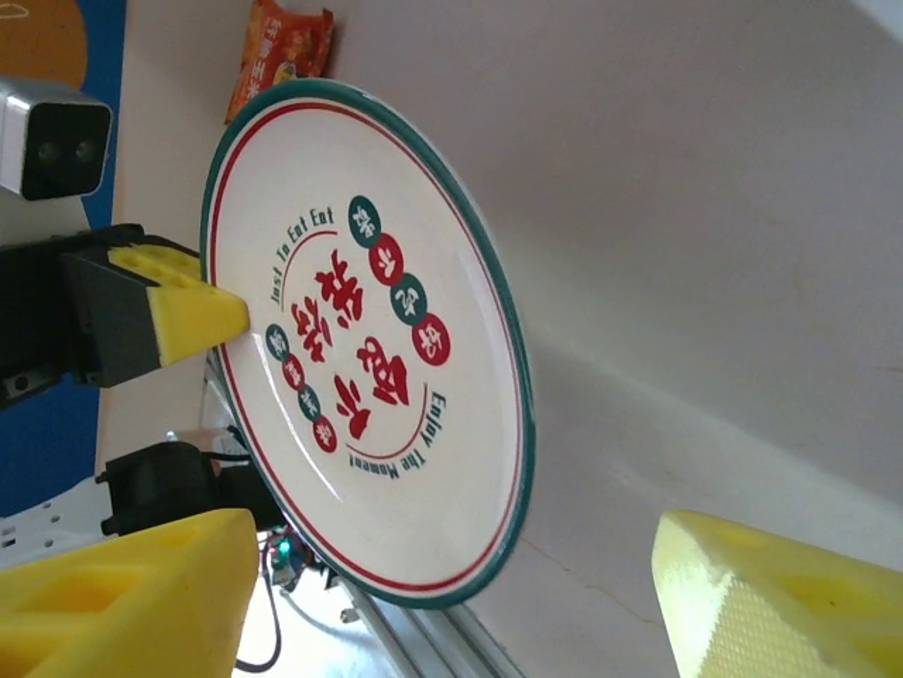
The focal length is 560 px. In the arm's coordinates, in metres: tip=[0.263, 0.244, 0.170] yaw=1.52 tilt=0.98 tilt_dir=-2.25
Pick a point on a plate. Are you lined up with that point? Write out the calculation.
Plate: at (377, 377)
Where the gripper would land if lowered straight down: (798, 448)
Gap right in the image ≈ -0.090 m
Gap up in the image ≈ 0.024 m
Image right, in the arm's axes = (cos(yaw), sin(yaw)) = (cos(1.52), sin(1.52)) = (0.051, 0.999)
Image up, in the arm's axes = (-sin(yaw), cos(yaw)) = (-0.999, 0.051)
Move = gap right × image right + gap up × image up = -0.090 × (0.051, 0.999) + 0.024 × (-0.999, 0.051) = (-0.029, -0.089) m
New position = tip + move = (0.263, 0.244) + (-0.029, -0.089) = (0.234, 0.155) m
Length of the move = √((-0.029)² + (-0.089)²) = 0.094 m
Lined up (within 0.02 m)? 0.094 ≥ 0.02, so no
